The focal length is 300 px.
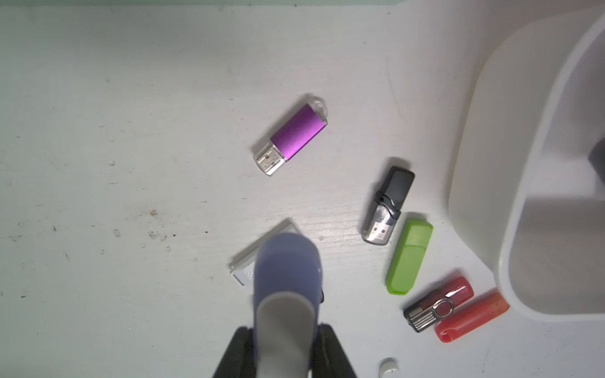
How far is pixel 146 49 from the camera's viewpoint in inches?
6.09

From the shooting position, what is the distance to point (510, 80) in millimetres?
156

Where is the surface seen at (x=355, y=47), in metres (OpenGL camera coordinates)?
(0.031, 0.078, -0.172)

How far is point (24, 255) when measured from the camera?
18.5 centimetres

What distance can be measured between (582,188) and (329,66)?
212mm

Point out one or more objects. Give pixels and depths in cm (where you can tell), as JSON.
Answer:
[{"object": "blue-and-white swivel drive", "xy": [287, 272]}, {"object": "orange-red drive", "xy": [472, 315], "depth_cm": 25.6}, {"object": "purple drive", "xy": [296, 135], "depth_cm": 17.8}, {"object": "red-and-black drive", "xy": [458, 292], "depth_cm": 24.3}, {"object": "lime-green drive", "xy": [409, 253], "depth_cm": 22.2}]

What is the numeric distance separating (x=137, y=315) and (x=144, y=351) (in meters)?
0.033

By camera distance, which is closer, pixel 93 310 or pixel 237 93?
pixel 237 93

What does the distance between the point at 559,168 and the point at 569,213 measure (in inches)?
1.61

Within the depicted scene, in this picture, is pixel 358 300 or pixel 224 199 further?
pixel 358 300

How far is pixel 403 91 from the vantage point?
18.6 cm

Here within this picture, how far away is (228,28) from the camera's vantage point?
15.8 centimetres

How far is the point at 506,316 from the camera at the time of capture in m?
0.275

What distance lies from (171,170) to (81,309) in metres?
0.119

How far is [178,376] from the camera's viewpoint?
0.241 meters

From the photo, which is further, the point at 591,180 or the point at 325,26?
the point at 591,180

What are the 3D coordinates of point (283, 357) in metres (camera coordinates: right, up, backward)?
(-0.005, -0.043, -0.085)

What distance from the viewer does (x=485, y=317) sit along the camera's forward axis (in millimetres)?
257
